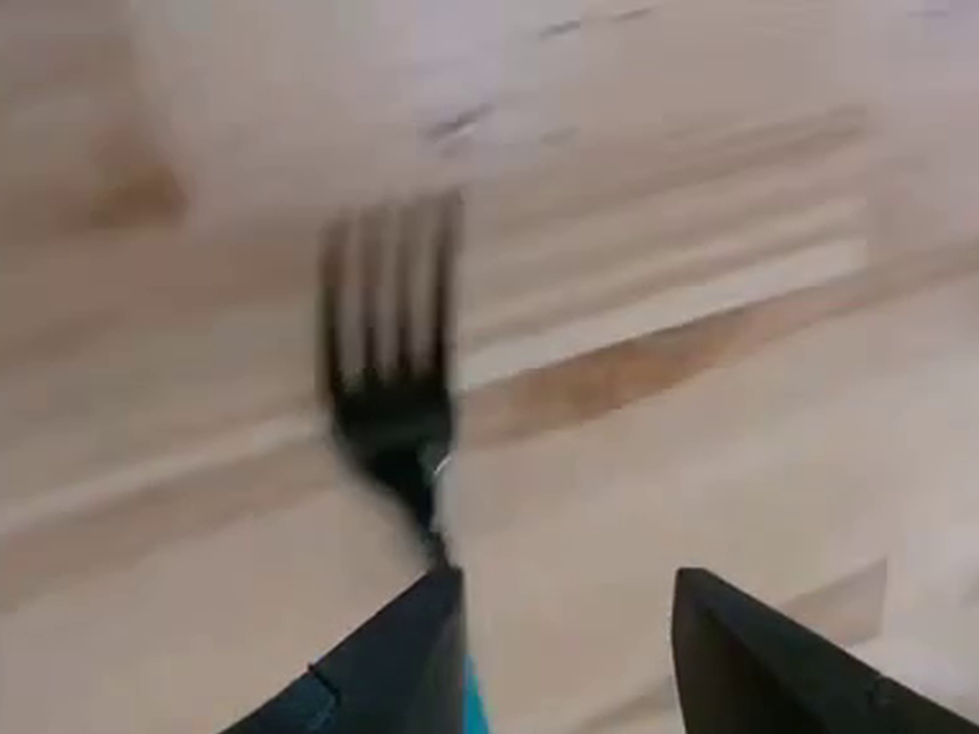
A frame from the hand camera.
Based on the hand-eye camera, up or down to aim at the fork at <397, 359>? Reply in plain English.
Nudge it up.

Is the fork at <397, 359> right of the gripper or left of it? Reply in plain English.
Left for the fork at <397, 359>.

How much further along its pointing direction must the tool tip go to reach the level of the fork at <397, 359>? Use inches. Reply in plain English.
2.7 inches in the pointing direction.

